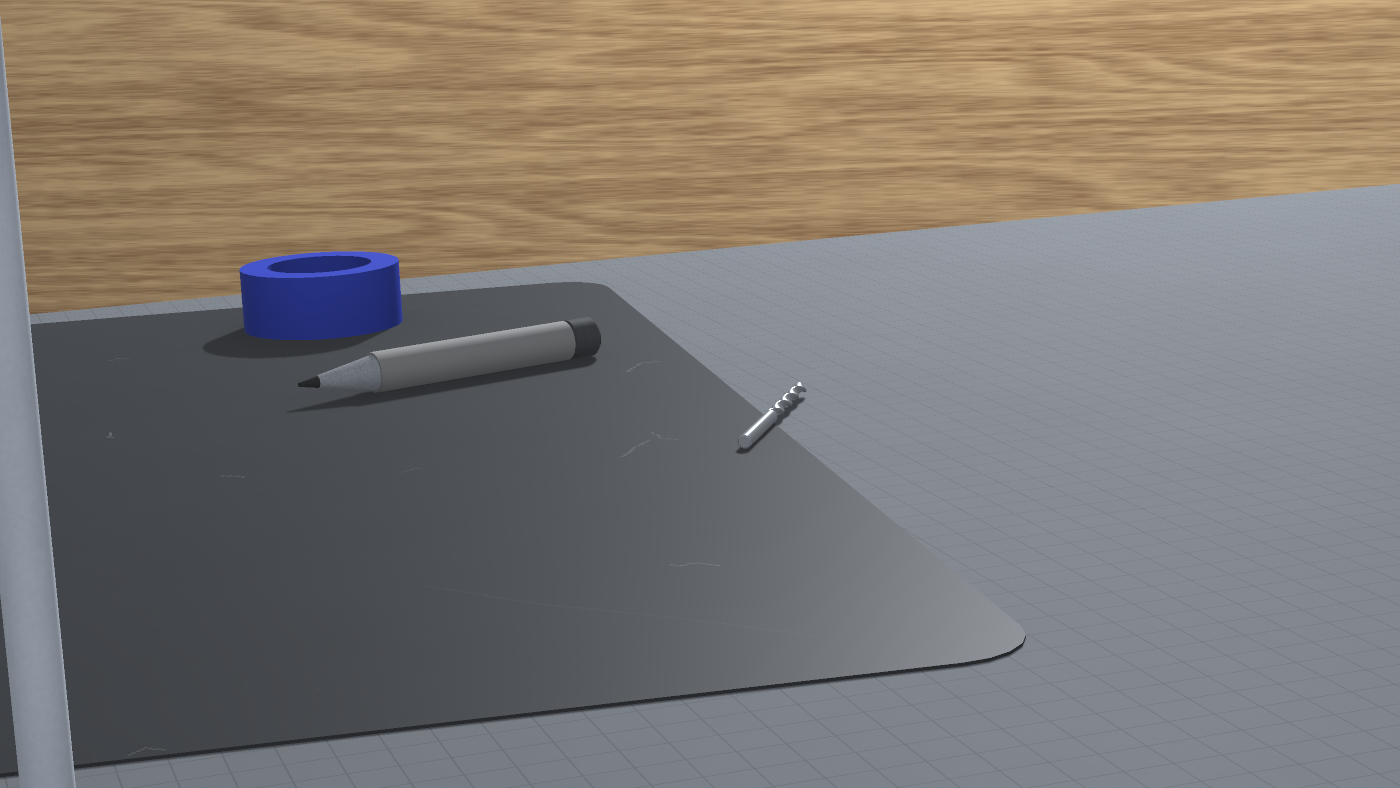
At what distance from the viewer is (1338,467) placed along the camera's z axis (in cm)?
58.3

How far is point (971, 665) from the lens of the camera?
0.457 metres

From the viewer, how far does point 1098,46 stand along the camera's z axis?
12.463 feet

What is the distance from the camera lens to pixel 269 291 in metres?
0.781

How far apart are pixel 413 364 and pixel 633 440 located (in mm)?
93

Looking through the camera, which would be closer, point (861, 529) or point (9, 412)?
point (9, 412)

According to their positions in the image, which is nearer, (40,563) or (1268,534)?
(40,563)

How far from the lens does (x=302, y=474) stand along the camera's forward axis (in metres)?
0.614

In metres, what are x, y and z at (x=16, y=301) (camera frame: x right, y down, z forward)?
(-0.081, -0.011, 0.308)

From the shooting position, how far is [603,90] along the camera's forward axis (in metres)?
3.915

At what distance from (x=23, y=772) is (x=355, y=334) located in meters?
0.469

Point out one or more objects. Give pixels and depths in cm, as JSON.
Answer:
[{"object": "marker", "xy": [464, 357], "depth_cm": 71.0}]

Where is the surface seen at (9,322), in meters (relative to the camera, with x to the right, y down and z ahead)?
(-0.082, -0.008, 0.308)

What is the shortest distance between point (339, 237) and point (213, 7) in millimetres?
399

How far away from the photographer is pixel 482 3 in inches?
154.01

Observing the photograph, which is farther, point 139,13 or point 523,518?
point 139,13

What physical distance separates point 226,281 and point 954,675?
3703 millimetres

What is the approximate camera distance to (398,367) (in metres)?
0.699
